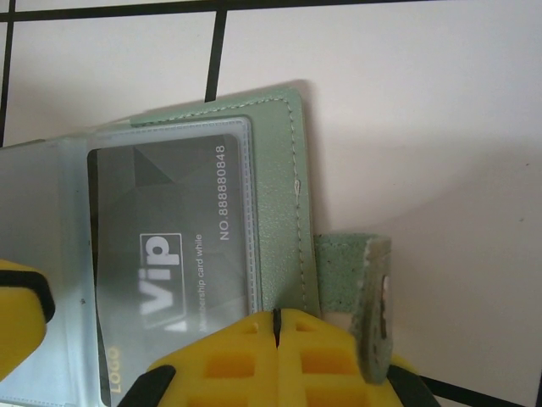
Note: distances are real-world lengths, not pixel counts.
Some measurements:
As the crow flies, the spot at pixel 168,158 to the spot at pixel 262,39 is 0.046 m.
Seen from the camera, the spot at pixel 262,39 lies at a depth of 0.101 m.
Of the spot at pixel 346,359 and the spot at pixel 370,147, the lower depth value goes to the spot at pixel 346,359.
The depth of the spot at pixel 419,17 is 0.086 m.
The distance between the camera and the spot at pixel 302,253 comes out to 0.092 m.
